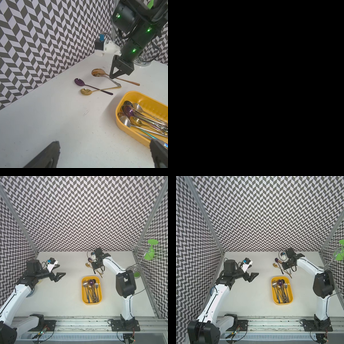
* **required lateral move for the yellow storage box @ (162, 110):** right
* **jaw tips to the yellow storage box @ (162, 110) forward along the approach axis:** 9.3 inches
